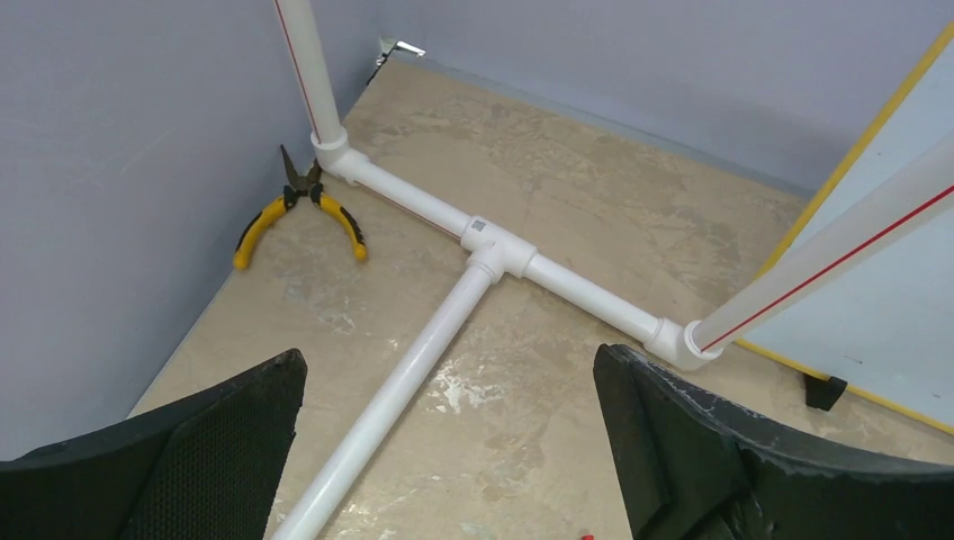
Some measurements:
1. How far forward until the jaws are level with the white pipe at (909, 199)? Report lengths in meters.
Approximately 0.082 meters.
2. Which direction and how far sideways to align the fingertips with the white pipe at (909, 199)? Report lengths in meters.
Right: 0.194 meters.
